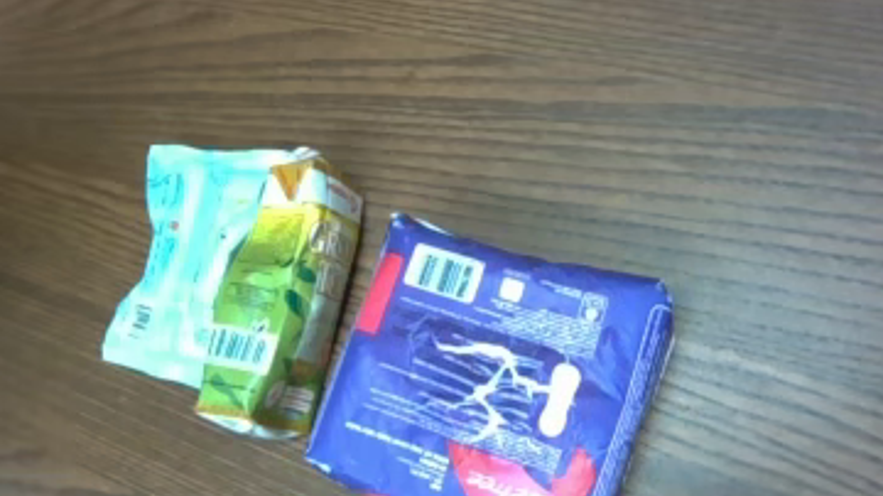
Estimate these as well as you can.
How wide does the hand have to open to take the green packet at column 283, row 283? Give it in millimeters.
58 mm

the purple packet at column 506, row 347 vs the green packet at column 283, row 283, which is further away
The green packet

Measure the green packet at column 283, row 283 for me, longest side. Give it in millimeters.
137 mm

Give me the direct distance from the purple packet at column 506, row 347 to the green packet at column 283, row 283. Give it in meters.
0.113 m

